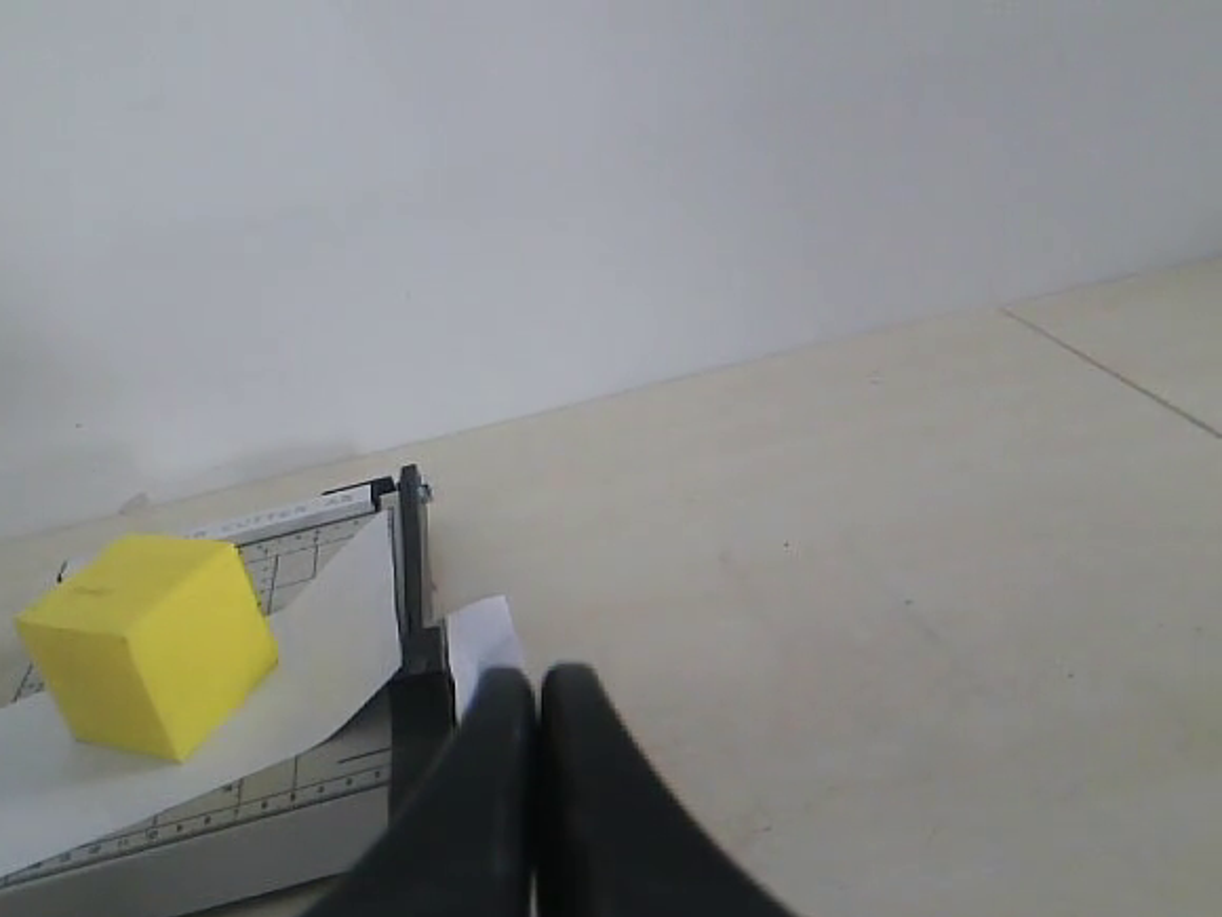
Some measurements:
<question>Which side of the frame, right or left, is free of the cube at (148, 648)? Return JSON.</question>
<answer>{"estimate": "right"}</answer>
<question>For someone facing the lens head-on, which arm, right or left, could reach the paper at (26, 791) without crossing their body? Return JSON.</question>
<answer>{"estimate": "right"}</answer>
